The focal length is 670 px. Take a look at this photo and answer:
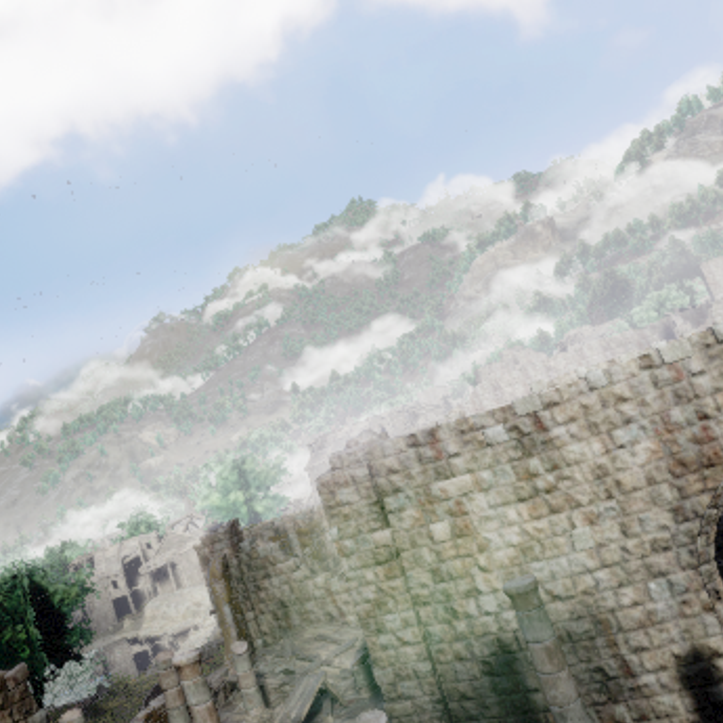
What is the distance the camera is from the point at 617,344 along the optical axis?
6005 cm

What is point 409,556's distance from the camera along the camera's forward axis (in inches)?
599

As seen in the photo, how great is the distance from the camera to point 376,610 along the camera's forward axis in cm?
1510

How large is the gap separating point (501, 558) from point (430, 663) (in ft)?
9.04

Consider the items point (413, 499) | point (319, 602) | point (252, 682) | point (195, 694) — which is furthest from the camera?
point (319, 602)

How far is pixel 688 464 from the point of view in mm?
13733

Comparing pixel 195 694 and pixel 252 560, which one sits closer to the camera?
pixel 195 694

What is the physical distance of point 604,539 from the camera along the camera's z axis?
1416 centimetres

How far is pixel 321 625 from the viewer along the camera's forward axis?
25.9 metres

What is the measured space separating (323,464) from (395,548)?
203ft

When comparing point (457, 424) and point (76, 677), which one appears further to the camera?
point (76, 677)

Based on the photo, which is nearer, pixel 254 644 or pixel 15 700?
pixel 15 700

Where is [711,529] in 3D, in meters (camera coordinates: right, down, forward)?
(6.58, 3.22, 13.66)

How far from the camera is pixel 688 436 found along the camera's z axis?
13.7 metres

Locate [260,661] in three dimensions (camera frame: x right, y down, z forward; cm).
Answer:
(-381, 1096, 2448)

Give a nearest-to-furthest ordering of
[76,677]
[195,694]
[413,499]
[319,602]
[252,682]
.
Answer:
[195,694] → [413,499] → [252,682] → [319,602] → [76,677]

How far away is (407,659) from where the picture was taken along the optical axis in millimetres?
14923

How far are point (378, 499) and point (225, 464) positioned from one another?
2577 inches

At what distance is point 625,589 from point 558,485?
7.63ft

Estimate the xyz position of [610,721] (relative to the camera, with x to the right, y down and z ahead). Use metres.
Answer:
(4.83, 7.16, 14.07)

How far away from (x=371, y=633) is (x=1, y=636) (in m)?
26.5

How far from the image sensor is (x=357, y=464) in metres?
15.5

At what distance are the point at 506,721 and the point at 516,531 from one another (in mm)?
4010
